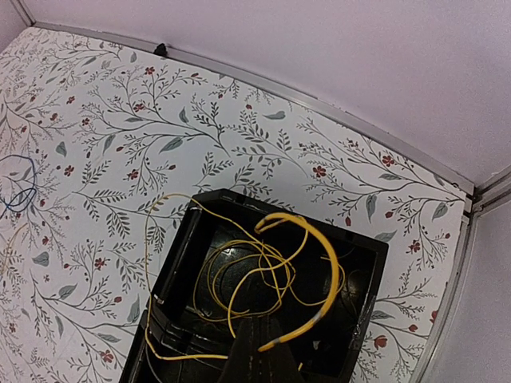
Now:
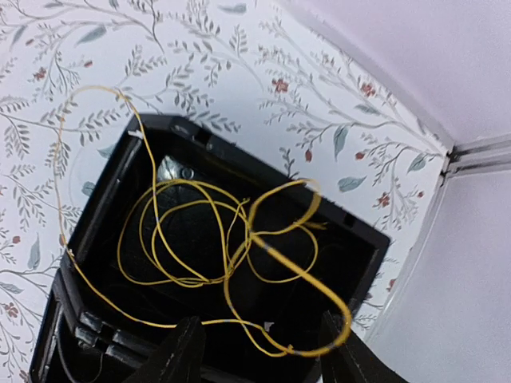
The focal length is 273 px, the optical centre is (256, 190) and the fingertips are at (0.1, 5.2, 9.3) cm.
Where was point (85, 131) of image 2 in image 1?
[177, 217]
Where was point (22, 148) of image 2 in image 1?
[123, 230]
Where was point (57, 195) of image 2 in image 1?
[155, 265]
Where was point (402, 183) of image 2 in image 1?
[429, 229]
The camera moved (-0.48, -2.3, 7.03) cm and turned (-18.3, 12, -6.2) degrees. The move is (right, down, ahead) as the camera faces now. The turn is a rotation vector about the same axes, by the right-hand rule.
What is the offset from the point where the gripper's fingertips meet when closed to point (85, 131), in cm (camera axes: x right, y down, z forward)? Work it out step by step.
In image 1: (177, 217)
Lens distortion: too large to triangulate
Depth by eye: about 18.6 cm
Right of the camera: about -13.7 cm
Down from the camera: about -4.7 cm
From the fingertips = (right, down, depth) - fingertips = (-13.7, -4.7, 18.6) - (0.1, 5.2, 9.3) = (-13.8, -9.9, 9.3) cm
Would the fingertips close on that exact spot? no
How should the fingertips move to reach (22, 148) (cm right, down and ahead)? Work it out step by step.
In image 1: (123, 230)
Lens distortion: too large to triangulate
Depth by eye: about 17.2 cm
Right of the camera: about -20.0 cm
Down from the camera: about -3.5 cm
From the fingertips = (right, down, depth) - fingertips = (-20.0, -3.5, 17.2) - (0.1, 5.2, 9.3) = (-20.1, -8.7, 7.9) cm
Would the fingertips close on that exact spot? no
